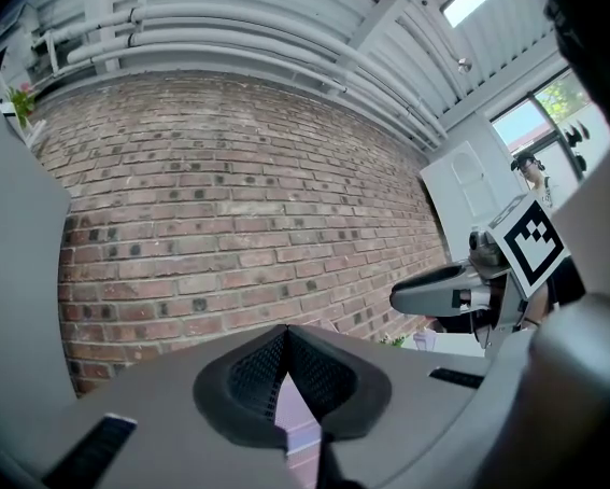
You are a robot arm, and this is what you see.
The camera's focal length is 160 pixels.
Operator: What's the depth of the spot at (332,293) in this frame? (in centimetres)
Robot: 59.3
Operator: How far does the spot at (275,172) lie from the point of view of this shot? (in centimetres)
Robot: 62.2
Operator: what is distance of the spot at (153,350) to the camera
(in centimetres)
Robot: 28.2
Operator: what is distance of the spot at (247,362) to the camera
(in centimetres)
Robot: 5.9
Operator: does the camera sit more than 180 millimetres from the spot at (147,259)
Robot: Yes
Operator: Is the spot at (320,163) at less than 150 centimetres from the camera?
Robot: Yes
